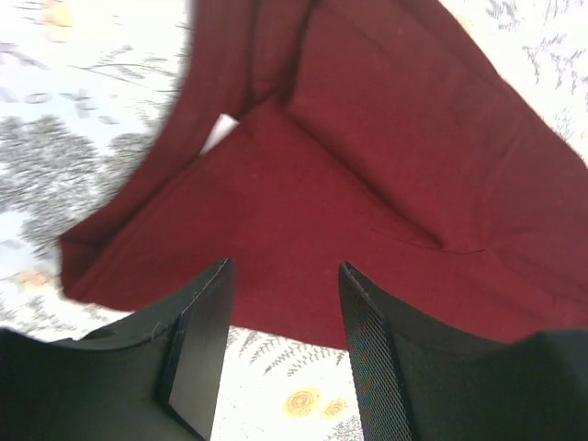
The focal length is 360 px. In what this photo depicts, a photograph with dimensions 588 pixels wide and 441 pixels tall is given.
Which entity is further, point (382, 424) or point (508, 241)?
point (508, 241)

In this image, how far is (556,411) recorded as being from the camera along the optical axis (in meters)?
0.03

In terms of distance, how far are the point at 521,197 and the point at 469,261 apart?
0.07 m

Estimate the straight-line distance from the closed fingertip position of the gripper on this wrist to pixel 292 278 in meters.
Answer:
0.10

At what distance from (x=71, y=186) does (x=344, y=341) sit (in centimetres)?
22.3

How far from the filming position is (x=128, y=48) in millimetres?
163

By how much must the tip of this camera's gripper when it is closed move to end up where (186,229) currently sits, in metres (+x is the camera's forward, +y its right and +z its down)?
(0.057, -0.056, -0.015)

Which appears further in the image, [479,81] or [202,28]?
[479,81]

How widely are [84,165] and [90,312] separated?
0.288ft

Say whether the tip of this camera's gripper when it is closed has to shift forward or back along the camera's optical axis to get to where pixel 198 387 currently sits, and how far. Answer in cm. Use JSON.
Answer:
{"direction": "back", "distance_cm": 5.7}

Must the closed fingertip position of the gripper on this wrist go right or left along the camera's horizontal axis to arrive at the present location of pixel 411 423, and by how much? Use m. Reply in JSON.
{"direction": "right", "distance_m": 0.024}

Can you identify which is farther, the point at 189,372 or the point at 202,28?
the point at 202,28

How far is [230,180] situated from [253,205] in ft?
0.07

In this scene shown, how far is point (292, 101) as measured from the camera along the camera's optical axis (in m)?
0.19

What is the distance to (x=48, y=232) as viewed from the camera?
18.3cm

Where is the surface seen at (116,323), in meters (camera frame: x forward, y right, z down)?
(0.081, -0.038, 0.023)

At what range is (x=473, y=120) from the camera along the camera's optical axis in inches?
9.75

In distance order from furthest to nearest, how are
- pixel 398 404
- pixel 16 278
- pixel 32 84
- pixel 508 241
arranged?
1. pixel 508 241
2. pixel 16 278
3. pixel 32 84
4. pixel 398 404

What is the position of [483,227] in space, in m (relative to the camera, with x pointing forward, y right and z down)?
(0.286, 0.158, 0.003)

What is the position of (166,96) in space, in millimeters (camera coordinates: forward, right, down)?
(177, -59, -63)

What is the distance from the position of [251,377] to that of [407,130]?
21.1cm

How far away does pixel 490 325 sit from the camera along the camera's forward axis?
0.35 meters

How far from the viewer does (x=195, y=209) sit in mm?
203

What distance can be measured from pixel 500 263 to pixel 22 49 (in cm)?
36.0

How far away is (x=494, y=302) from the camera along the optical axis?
0.34 m

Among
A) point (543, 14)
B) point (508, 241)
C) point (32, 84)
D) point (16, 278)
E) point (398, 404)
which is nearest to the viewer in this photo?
point (398, 404)

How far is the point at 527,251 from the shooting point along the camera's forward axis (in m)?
0.32
